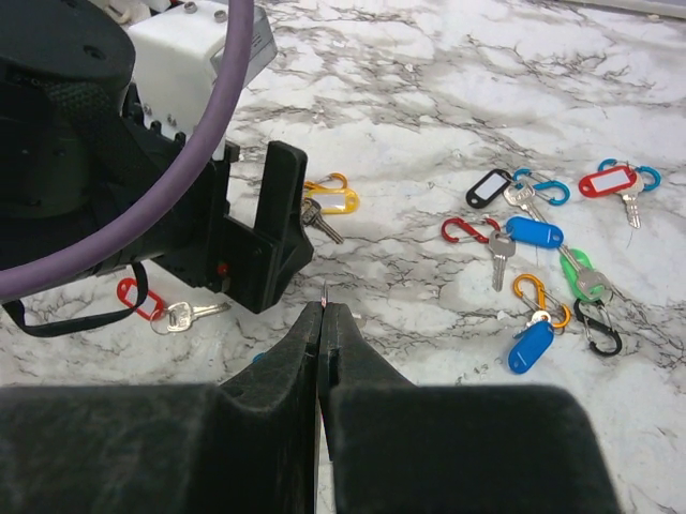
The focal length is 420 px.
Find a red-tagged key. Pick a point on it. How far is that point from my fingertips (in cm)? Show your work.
Where the fingertips would meet: pixel (325, 310), depth ≈ 14.9 cm
Red-tagged key: pixel (615, 179), depth ≈ 37.6 cm
Ahead = object depth − fingertip depth = 37.6 − 14.9 = 22.7 cm
Right of the fingertips ≈ 25.0 cm
Down from the fingertips ≈ -9.0 cm
Distance = √(ahead² + right² + down²) = √(22.7² + 25.0² + (-9.0)²) = 34.9 cm
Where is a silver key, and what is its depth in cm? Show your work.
Location: (501, 245)
Opposite edges: (501, 231), (501, 287)
Apparent size = 287 − 231 = 56 px
Physical size ≈ 5.0 cm
Distance from the camera = focal length × physical size / apparent size = 420 × 5.0 / 56 = 37.5 cm
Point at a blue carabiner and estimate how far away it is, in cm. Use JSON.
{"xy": [520, 171], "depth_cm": 38.7}
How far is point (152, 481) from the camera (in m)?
0.030
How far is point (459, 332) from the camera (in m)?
0.334
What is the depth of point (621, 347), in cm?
31.8
